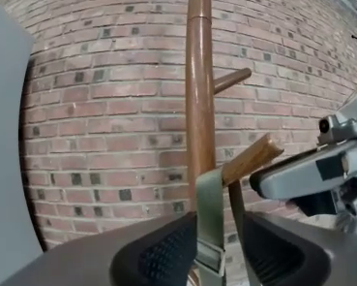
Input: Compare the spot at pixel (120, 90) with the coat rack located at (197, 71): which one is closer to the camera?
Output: The coat rack located at (197, 71)
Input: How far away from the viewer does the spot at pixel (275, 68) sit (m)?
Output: 0.49 meters
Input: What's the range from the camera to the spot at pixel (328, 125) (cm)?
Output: 11 centimeters
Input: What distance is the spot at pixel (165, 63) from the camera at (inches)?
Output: 19 inches
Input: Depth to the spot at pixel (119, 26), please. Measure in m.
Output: 0.48 meters
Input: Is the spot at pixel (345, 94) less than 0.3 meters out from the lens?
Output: No
